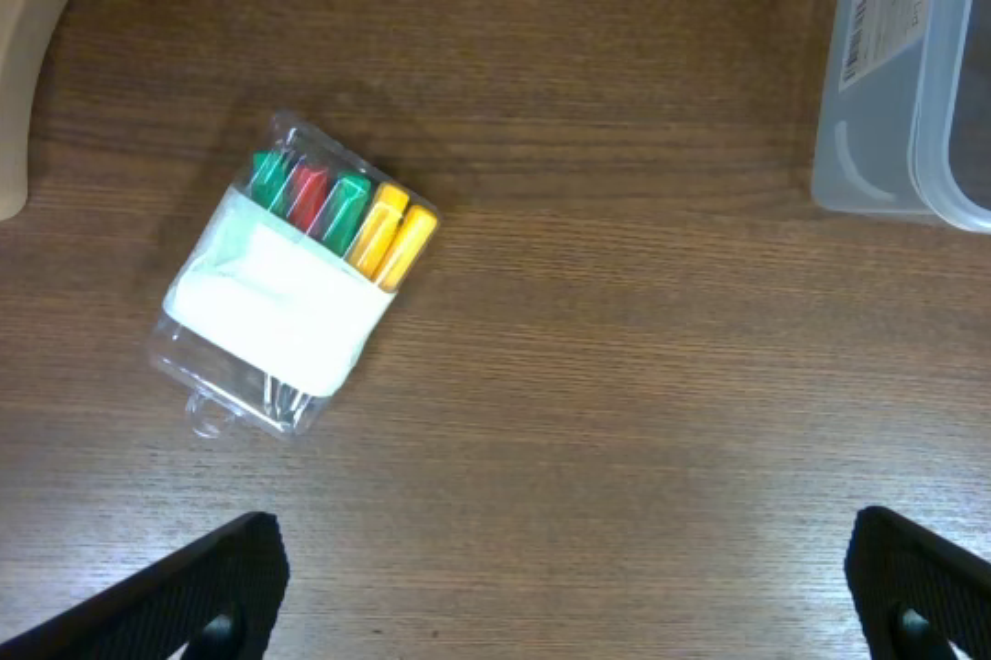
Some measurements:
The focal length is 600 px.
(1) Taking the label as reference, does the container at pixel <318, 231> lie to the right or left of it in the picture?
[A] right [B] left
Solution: B
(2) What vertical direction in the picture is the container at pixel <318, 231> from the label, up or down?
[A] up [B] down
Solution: B
